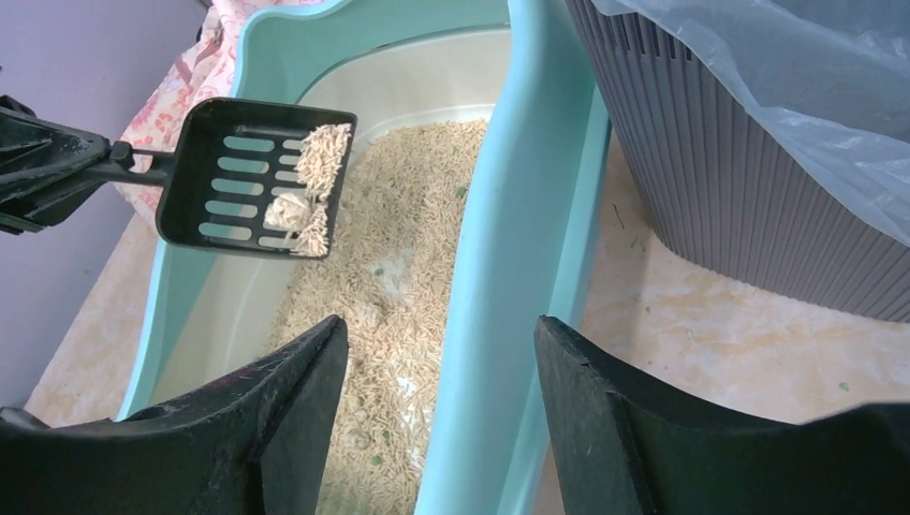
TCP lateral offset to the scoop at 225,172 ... Left 14.4 cm.
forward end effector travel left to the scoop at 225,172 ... 15.6 cm.
